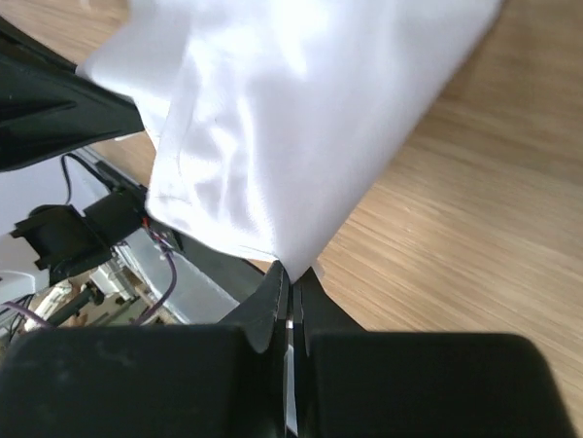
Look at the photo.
[INFO] the spot at (x=447, y=85) distance from viewpoint: 13.5 centimetres
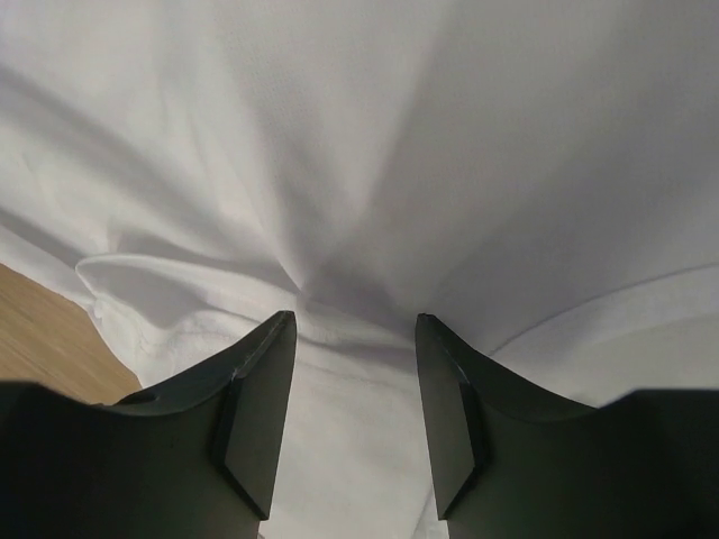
[INFO] the spot at (x=384, y=70) distance from viewpoint: 12.5 centimetres
